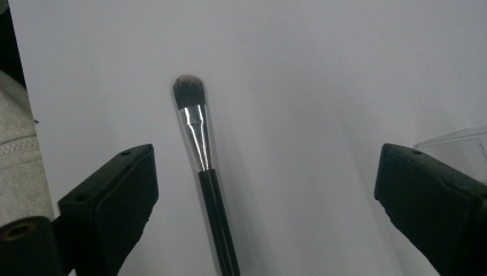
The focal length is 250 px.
teleop here, will the shiny metal ferrule located at x=193, y=113 fit between the pads at 0.03 m open?
(A) No
(B) Yes

(B)

Before I go further, how long is the shiny metal ferrule located at x=193, y=113?
(A) 0.07 m
(B) 0.05 m

(B)

The shiny metal ferrule located at x=193, y=113 — depth?
(A) 0.10 m
(B) 0.18 m

(B)

what depth is the makeup brush located at x=188, y=89 at
(A) 0.06 m
(B) 0.12 m
(C) 0.08 m
(D) 0.18 m

(D)

For this image, determine the depth of the handle located at x=210, y=189.
(A) 0.17 m
(B) 0.55 m
(C) 0.09 m
(D) 0.31 m

(A)

